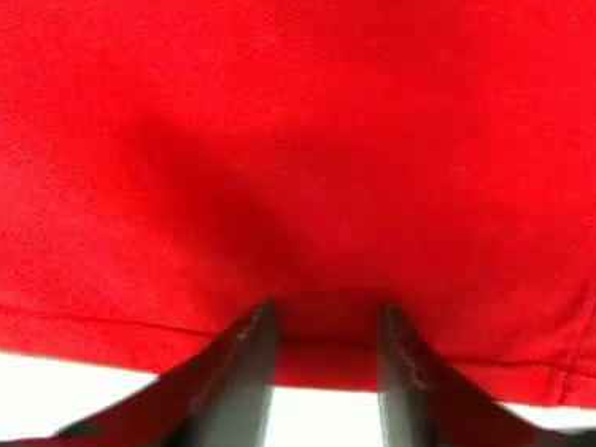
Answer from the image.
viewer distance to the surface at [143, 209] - 14.3cm
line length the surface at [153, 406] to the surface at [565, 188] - 9.8cm
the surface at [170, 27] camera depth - 12.7cm
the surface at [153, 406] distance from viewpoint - 8.7cm
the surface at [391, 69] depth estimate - 12.7cm
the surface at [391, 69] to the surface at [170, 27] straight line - 4.5cm
